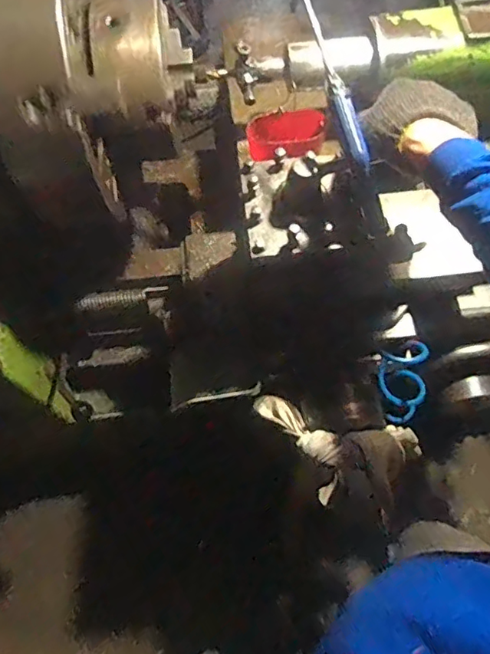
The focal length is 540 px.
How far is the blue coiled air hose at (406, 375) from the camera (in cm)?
74.4
